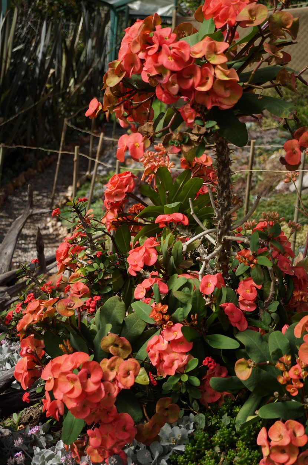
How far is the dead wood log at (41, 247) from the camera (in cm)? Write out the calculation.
Edge pixels: (37, 227), (42, 273)
Actual size ≈ 27.3 cm
Size in the image = √((42 − 37)² + (273 − 227)²) = 46 px
Focal length ≈ 430 px
Depth = focal length × actual size ÷ size in the image = 430 × 27.3 ÷ 46 = 255.2 cm
